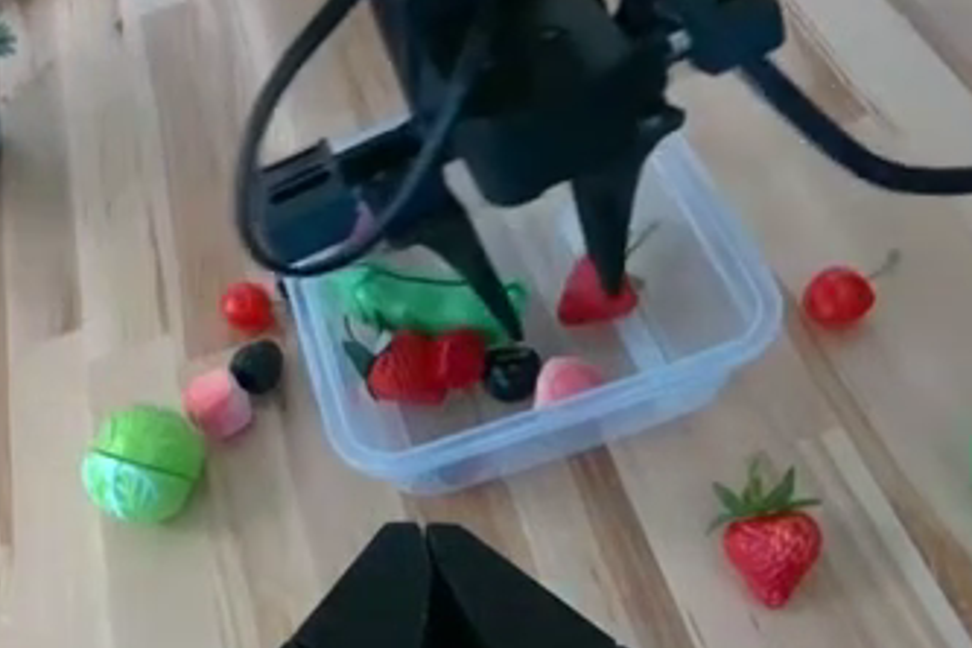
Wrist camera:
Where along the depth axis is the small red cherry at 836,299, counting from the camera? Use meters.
roughly 0.375 m
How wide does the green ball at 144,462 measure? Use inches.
roughly 1.8 in
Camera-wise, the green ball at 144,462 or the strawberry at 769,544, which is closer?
the strawberry
